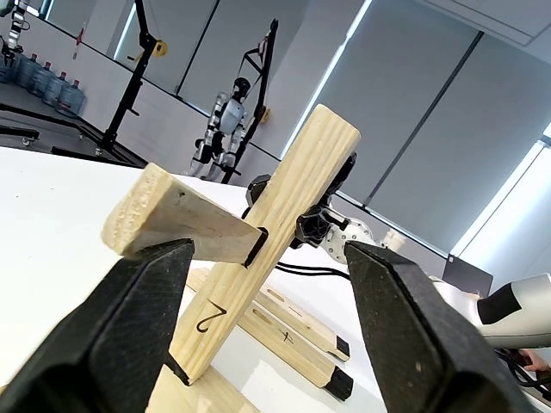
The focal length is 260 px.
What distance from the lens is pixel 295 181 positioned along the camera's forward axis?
0.199m

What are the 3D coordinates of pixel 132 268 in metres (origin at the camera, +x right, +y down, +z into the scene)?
(-0.037, 0.011, 0.067)

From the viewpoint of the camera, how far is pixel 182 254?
0.281 ft

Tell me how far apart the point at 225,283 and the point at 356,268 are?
14.1 centimetres

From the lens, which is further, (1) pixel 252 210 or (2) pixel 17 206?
(2) pixel 17 206

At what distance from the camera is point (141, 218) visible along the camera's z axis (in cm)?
7.7

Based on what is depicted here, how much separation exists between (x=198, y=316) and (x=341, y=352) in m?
0.261

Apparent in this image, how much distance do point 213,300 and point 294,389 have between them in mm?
159

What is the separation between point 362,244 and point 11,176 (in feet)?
1.540

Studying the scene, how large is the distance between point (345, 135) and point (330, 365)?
0.909ft

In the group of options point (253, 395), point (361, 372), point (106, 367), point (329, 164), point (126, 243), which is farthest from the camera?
point (361, 372)

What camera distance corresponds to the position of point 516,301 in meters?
0.320

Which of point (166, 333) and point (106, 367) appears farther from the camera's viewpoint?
point (166, 333)

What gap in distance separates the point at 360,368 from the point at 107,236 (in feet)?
1.398

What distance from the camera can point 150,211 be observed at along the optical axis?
3.05 inches

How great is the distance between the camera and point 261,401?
9.91 inches

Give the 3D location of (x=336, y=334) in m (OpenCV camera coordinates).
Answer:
(0.099, 0.177, 0.424)

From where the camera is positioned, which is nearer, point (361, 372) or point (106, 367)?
point (106, 367)

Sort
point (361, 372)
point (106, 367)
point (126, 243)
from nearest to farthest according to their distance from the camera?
point (106, 367) → point (126, 243) → point (361, 372)

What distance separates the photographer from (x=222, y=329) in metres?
0.211

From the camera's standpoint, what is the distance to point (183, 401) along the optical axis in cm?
20.6

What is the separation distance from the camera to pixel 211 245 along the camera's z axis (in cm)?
12.2

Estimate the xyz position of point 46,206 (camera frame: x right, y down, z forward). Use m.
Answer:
(-0.294, -0.025, 0.335)
